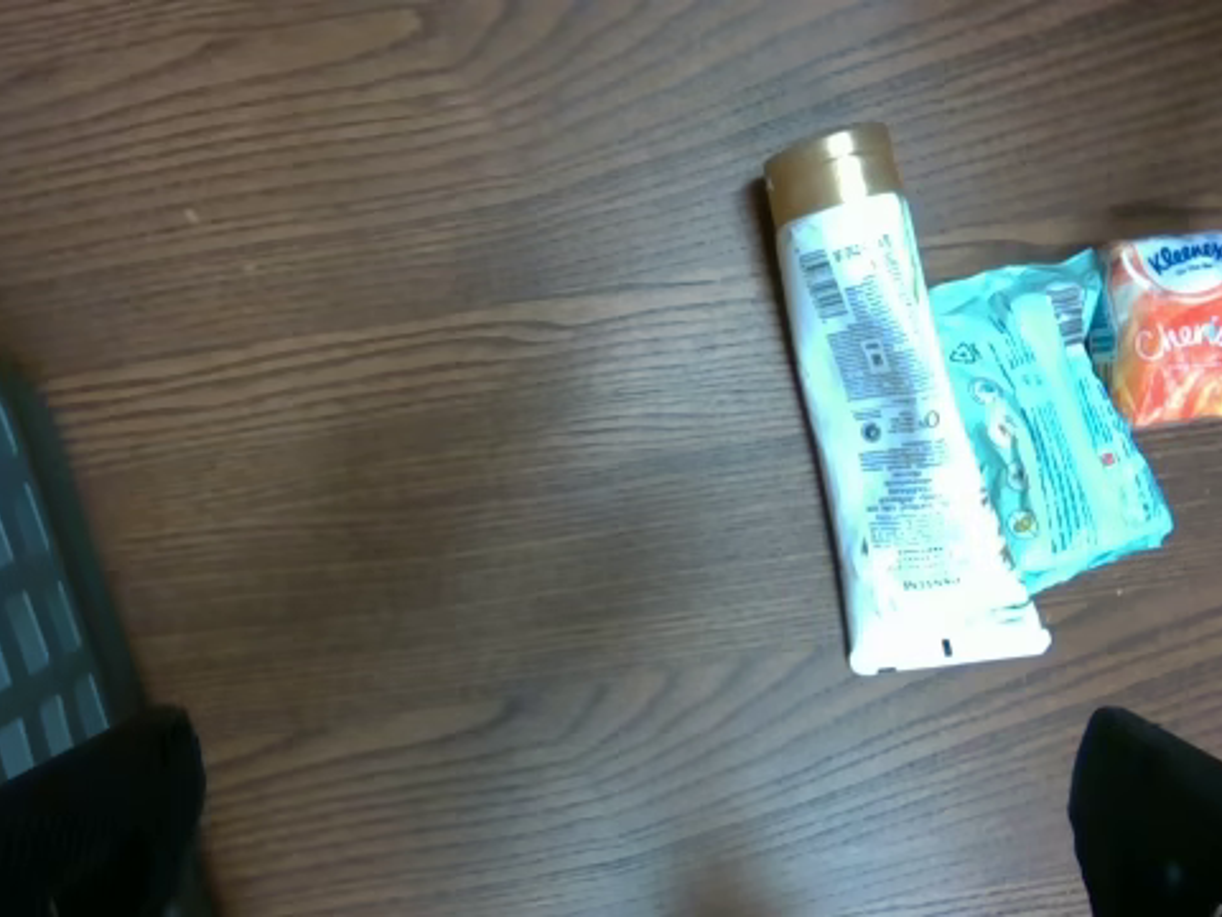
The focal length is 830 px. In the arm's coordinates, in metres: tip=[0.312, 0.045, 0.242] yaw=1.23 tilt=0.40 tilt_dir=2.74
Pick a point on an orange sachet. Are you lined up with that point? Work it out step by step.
Orange sachet: at (1174, 357)
Going straight down, the gripper lands at: (603, 510)
Offset right in the image ≈ 0.216 m
Offset up in the image ≈ 0.065 m
Image right, in the arm's axes = (cos(yaw), sin(yaw)) = (cos(1.23), sin(1.23)) = (0.334, 0.942)
Image up, in the arm's axes = (-sin(yaw), cos(yaw)) = (-0.942, 0.334)
Move = offset right × image right + offset up × image up = 0.216 × (0.334, 0.942) + 0.065 × (-0.942, 0.334) = (0.011, 0.225) m
New position = tip + move = (0.312, 0.045) + (0.011, 0.225) = (0.323, 0.270) m
Distance to move = √(0.011² + 0.225²) = 0.225 m
Lined up (within 0.02 m)? 0.225 ≥ 0.02, so no
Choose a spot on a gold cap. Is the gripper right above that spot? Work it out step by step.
Gold cap: at (831, 169)
Going straight down, the gripper lands at: (603, 510)
Offset right in the image ≈ 0.079 m
Offset up in the image ≈ 0.129 m
Image right, in the arm's axes = (cos(yaw), sin(yaw)) = (cos(1.23), sin(1.23)) = (0.334, 0.942)
Image up, in the arm's axes = (-sin(yaw), cos(yaw)) = (-0.942, 0.334)
Move = offset right × image right + offset up × image up = 0.079 × (0.334, 0.942) + 0.129 × (-0.942, 0.334) = (-0.095, 0.118) m
New position = tip + move = (0.312, 0.045) + (-0.095, 0.118) = (0.217, 0.163) m
Distance to move = √((-0.095)² + 0.118²) = 0.151 m
Lined up (within 0.02 m)? 0.151 ≥ 0.02, so no
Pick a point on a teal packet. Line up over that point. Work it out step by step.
Teal packet: at (1073, 492)
Going straight down, the gripper lands at: (603, 510)
Offset right in the image ≈ 0.181 m
Offset up in the image ≈ 0.012 m
Image right, in the arm's axes = (cos(yaw), sin(yaw)) = (cos(1.23), sin(1.23)) = (0.334, 0.942)
Image up, in the arm's axes = (-sin(yaw), cos(yaw)) = (-0.942, 0.334)
Move = offset right × image right + offset up × image up = 0.181 × (0.334, 0.942) + 0.012 × (-0.942, 0.334) = (0.049, 0.175) m
New position = tip + move = (0.312, 0.045) + (0.049, 0.175) = (0.361, 0.220) m
Distance to move = √(0.049² + 0.175²) = 0.182 m
Lined up before the move (within 0.02 m)? 0.182 ≥ 0.02, so no
